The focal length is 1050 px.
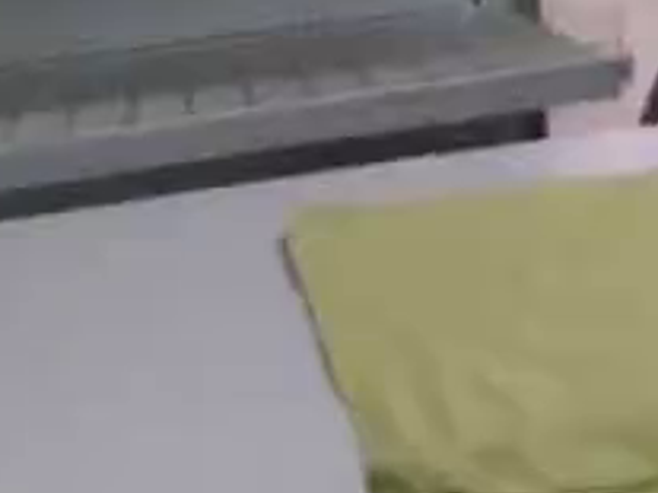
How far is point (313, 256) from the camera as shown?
441 mm

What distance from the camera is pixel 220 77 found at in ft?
3.76

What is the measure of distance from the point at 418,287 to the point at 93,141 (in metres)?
0.65

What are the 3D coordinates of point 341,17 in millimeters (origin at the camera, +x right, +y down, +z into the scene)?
(18, -279, 1344)

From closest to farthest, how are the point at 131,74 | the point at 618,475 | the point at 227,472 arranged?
the point at 618,475 < the point at 227,472 < the point at 131,74

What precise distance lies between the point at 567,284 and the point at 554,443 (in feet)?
0.37

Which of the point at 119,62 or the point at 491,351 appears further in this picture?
the point at 119,62

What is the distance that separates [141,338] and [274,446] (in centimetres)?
10.3

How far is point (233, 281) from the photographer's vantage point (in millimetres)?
435

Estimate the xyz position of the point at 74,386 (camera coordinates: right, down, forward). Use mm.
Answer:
(-87, 48, 360)

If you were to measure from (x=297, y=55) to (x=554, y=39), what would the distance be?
0.28 m

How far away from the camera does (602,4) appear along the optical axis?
138.5 centimetres

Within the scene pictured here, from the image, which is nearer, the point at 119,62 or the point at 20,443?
the point at 20,443

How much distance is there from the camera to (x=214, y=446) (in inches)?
12.26

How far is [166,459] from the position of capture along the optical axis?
30.7cm

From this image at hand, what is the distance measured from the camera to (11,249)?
507 mm

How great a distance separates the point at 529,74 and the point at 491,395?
0.75 m

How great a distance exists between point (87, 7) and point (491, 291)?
3.314 feet

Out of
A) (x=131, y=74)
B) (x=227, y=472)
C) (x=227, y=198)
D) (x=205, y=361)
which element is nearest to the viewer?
(x=227, y=472)

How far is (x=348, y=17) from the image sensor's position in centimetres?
134.4

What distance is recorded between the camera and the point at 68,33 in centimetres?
130.2

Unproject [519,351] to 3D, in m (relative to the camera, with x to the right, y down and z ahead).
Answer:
(0.063, 0.035, 0.343)
